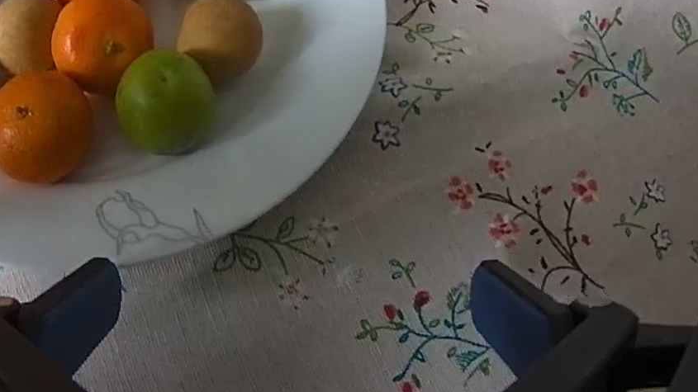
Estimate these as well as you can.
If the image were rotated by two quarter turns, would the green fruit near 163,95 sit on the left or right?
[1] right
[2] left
1
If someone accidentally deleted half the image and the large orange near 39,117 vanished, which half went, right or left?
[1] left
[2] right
1
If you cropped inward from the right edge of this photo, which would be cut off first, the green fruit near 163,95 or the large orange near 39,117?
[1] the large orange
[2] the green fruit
2
